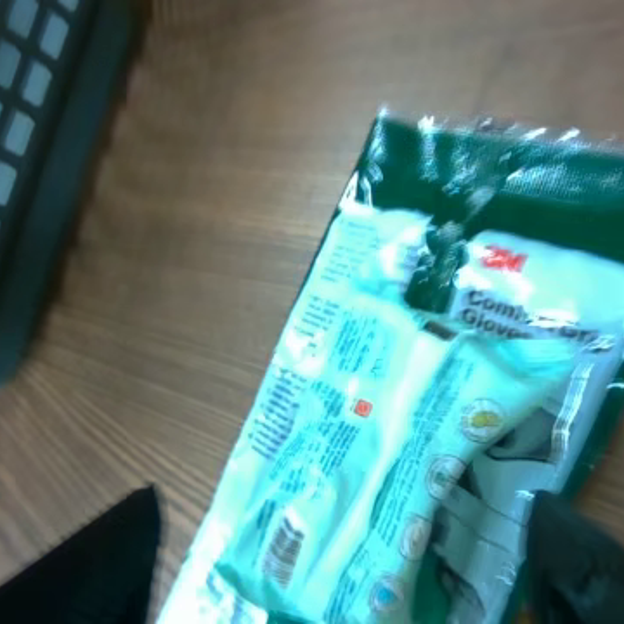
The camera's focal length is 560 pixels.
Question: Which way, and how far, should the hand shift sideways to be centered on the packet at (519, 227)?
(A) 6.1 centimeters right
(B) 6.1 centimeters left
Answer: A

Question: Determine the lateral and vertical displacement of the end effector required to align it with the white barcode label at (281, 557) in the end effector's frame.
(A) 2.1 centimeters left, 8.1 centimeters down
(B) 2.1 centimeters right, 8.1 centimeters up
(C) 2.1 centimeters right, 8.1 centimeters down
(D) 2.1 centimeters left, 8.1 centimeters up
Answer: A

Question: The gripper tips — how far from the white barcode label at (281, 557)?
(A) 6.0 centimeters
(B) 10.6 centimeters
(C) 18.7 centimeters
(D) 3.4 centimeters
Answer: B

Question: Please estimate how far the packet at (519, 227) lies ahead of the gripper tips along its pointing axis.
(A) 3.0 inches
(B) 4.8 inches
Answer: B

